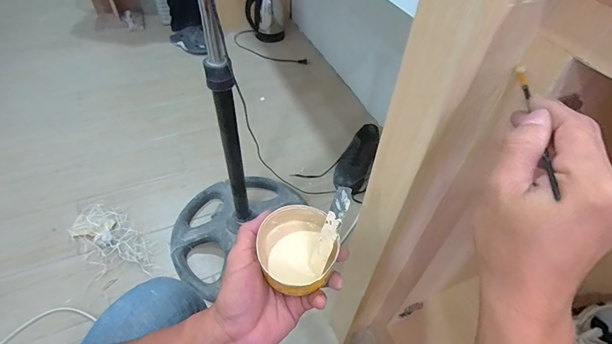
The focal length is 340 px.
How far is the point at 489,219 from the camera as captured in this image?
0.223 metres

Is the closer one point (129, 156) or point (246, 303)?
point (246, 303)

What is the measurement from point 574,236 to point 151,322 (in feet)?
1.323

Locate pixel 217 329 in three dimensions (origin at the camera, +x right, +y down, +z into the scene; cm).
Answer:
(-8.1, 14.6, 31.2)

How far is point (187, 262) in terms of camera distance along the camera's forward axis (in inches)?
37.60

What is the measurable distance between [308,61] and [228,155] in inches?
42.94

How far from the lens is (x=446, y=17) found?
25.7 centimetres

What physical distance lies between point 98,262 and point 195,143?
52.6cm

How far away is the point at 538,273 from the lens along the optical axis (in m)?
0.201

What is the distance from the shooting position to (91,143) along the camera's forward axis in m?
1.240

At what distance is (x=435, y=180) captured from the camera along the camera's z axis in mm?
410

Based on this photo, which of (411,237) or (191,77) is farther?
(191,77)

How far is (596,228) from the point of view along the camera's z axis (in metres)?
0.189

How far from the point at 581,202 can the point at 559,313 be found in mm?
73

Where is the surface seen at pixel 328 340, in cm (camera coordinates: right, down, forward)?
(5.4, 40.9, 82.0)

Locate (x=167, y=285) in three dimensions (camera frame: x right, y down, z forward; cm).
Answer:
(-17.5, 14.2, 42.7)

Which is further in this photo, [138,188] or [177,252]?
[138,188]

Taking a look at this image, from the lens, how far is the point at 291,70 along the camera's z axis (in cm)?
166.9

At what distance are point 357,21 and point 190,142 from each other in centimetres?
93.3

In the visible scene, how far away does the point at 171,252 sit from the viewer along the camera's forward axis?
0.946m

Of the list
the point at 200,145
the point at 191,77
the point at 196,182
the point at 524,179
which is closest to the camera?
the point at 524,179

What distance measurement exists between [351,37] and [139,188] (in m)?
1.147

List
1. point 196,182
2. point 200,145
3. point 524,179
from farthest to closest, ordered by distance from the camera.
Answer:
point 200,145
point 196,182
point 524,179
